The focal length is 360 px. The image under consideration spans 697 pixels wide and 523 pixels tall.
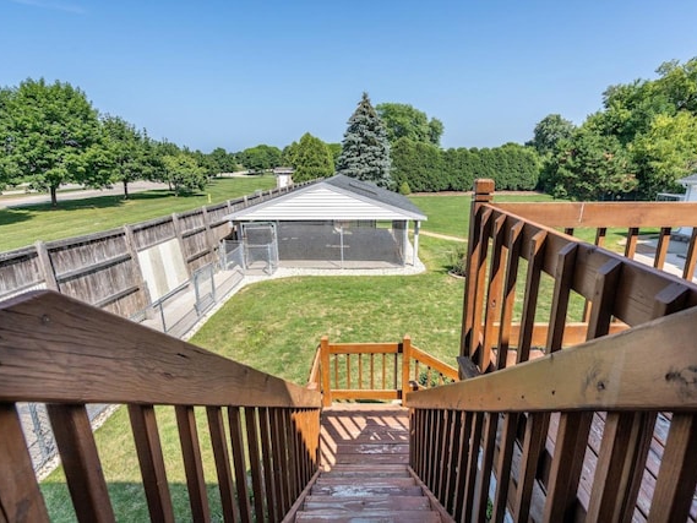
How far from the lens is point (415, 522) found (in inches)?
82.9

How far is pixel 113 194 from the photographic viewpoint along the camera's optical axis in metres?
34.5

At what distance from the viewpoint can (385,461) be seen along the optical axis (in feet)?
13.2

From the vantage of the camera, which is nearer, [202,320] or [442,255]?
[202,320]

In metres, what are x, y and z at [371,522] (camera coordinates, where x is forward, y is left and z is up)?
(2.11, -0.14, -1.53)

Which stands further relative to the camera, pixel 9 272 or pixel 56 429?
pixel 9 272

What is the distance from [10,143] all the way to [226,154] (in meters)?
41.7

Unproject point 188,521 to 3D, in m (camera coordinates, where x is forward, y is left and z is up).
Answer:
(3.27, 1.43, -2.32)

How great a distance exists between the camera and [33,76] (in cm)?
2378

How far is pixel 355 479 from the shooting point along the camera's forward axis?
11.0ft

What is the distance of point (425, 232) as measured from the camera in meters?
17.8

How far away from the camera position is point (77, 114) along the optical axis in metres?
24.6

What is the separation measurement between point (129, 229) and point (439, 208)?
69.4 ft

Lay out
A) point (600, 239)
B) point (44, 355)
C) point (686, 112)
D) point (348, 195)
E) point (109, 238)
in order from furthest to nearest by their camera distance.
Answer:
1. point (686, 112)
2. point (348, 195)
3. point (109, 238)
4. point (600, 239)
5. point (44, 355)

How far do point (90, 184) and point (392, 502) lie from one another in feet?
97.8

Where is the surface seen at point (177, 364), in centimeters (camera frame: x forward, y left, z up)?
(86, 40, -24)

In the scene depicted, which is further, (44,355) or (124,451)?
(124,451)

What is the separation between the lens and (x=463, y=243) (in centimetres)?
1430

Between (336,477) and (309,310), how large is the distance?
527 centimetres

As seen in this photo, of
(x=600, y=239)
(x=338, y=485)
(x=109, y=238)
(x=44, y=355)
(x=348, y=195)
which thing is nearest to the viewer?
(x=44, y=355)

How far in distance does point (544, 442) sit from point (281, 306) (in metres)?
7.97

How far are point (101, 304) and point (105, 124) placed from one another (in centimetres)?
3111

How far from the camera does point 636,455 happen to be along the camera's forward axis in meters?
0.68
